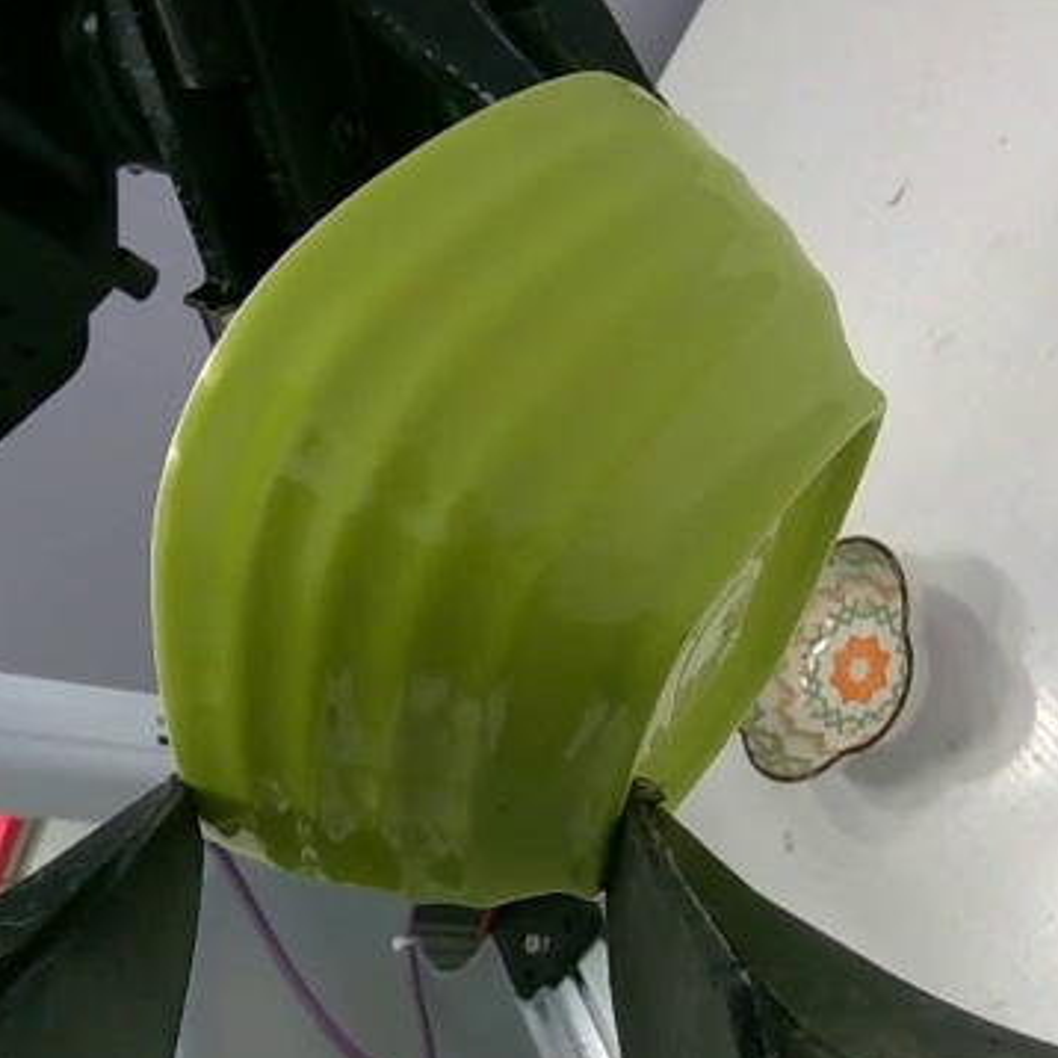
need width of the yellow-green bowl
=> Something like 9.4 centimetres.
Give me the range from the camera to the yellow-green bowl.
=> Depth: 10.9 centimetres.
